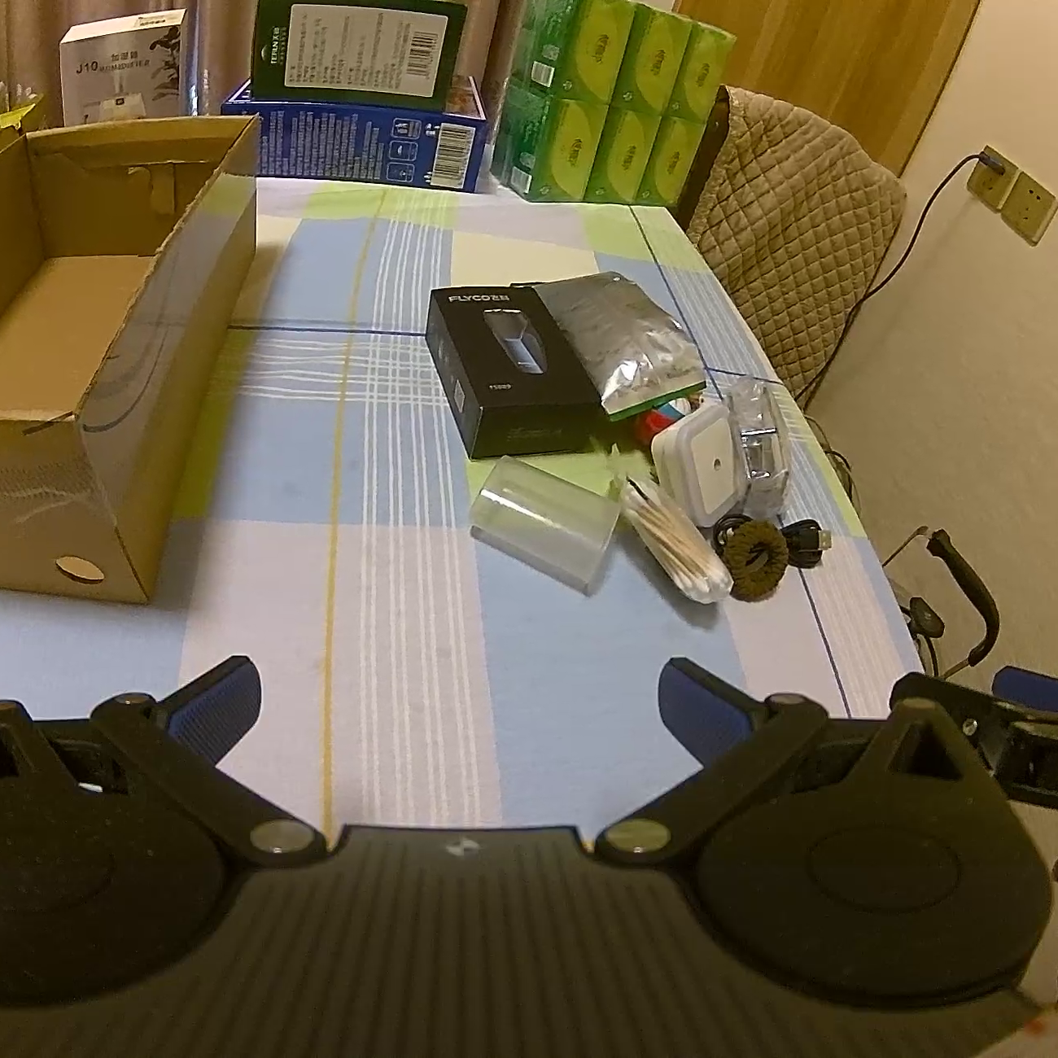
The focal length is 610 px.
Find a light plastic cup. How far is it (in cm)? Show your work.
Location: (542, 519)
Edges: (477, 495), (606, 548)
Span in pixels = sqrt((606 - 477)^2 + (548 - 495)^2) = 139 px
Physical span: about 7.4 cm
Distance from the camera = focal length * physical span / span in pixels = 610 * 7.4 / 139 = 32.5 cm
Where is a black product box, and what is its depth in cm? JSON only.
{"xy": [519, 391], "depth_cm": 34.8}
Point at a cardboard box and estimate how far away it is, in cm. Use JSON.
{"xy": [9, 424], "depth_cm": 16.6}
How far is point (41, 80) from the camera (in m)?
1.020
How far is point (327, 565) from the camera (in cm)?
30.6
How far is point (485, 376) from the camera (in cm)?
35.0
